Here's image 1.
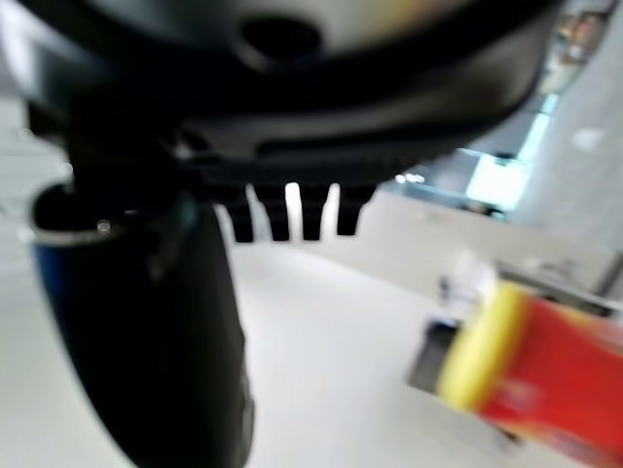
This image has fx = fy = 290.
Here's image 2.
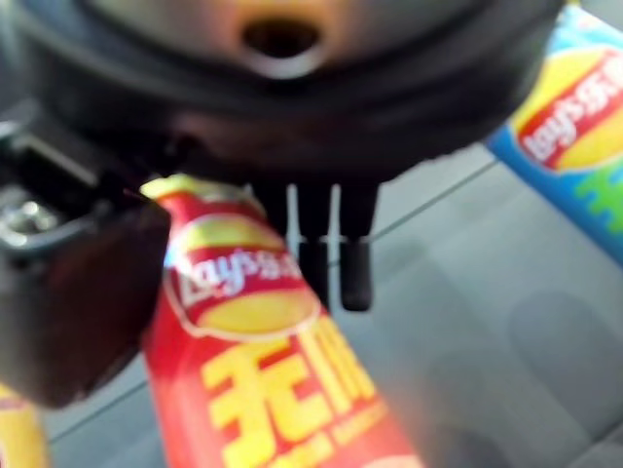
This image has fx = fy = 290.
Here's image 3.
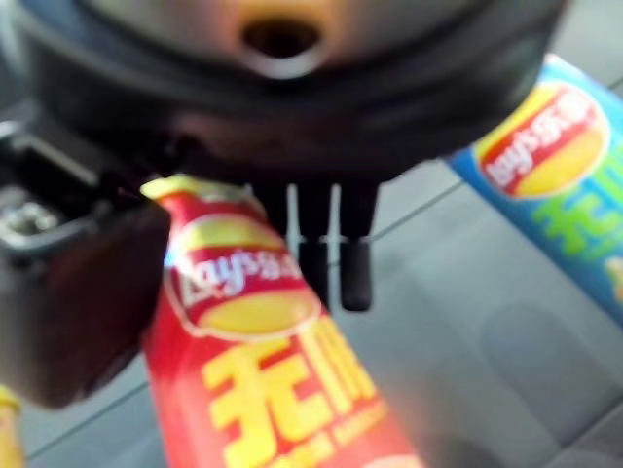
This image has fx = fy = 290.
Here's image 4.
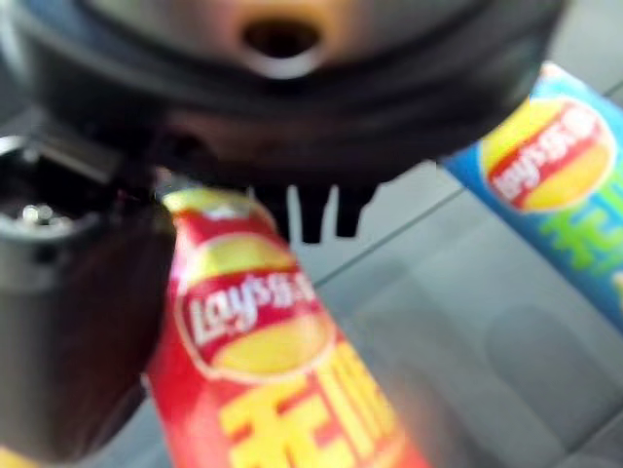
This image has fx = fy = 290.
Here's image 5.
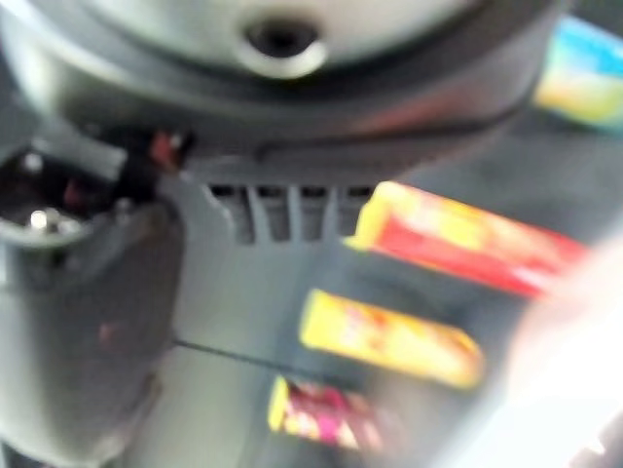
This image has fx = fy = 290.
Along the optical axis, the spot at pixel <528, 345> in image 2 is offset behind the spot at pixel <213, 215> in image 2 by 5.1 inches.
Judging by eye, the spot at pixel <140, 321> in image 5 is 3.9 inches from the camera.
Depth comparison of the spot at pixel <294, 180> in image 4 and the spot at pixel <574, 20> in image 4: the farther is the spot at pixel <574, 20> in image 4.
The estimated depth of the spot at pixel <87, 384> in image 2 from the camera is 2.6 inches.
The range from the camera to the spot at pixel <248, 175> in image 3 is 2.9 inches.
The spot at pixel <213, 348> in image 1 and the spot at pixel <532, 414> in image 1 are 5.4 inches apart.
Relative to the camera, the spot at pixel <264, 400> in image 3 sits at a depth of 2.4 inches.
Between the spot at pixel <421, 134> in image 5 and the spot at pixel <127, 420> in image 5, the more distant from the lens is the spot at pixel <127, 420> in image 5.
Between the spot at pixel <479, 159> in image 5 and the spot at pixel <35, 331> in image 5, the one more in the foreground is the spot at pixel <35, 331> in image 5.
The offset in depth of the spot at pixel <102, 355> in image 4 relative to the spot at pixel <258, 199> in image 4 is -1.7 inches.
